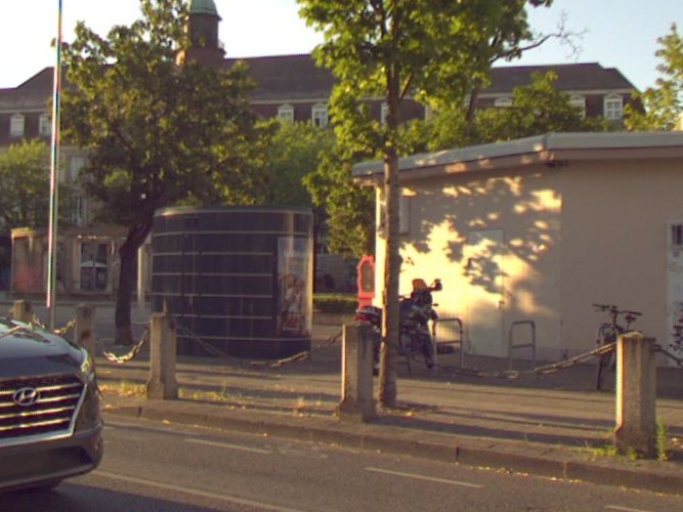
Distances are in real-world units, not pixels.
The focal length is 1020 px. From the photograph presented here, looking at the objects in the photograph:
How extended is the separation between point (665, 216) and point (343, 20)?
32.1 feet

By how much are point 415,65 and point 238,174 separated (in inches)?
516

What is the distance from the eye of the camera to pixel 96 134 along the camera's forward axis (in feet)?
79.7

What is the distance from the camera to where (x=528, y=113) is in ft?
98.3

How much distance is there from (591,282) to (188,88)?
854 centimetres

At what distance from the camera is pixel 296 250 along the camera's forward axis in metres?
18.2

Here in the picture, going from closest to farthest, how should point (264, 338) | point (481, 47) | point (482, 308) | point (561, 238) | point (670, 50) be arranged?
point (481, 47) → point (264, 338) → point (561, 238) → point (482, 308) → point (670, 50)

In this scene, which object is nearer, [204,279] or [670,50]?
[204,279]

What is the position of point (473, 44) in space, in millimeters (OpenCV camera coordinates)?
(1471, -2351, 11979)

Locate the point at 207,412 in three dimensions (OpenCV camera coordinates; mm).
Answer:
(-1523, 1716, 11486)

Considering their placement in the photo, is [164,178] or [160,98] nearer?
[160,98]

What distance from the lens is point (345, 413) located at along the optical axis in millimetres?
10759

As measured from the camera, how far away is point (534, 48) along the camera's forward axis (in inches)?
1107

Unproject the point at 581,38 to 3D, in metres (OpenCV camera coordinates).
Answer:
(5.94, -5.36, 26.85)

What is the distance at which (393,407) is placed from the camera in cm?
1161

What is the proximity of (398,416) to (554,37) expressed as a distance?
60.1 ft

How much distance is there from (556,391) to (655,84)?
935 inches

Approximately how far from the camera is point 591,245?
62.3ft

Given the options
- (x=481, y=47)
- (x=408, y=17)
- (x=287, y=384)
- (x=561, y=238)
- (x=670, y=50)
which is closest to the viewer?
(x=408, y=17)

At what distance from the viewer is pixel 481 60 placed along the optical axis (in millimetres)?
12265

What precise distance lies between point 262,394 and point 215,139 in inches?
396

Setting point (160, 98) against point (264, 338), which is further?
point (160, 98)

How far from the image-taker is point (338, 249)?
40.9 m
